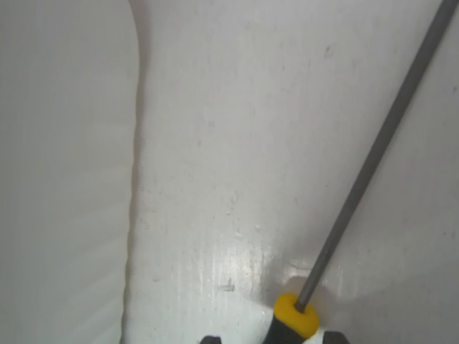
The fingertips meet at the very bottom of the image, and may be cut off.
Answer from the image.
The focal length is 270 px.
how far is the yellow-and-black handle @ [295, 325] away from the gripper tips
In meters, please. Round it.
0.02 meters

